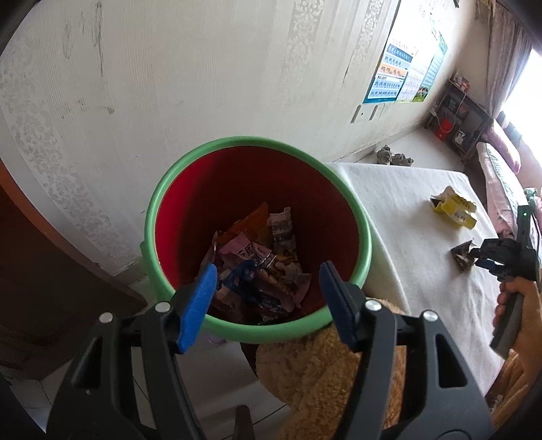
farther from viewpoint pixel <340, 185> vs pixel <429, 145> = pixel <429, 145>
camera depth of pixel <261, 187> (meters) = 0.32
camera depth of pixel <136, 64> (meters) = 0.20
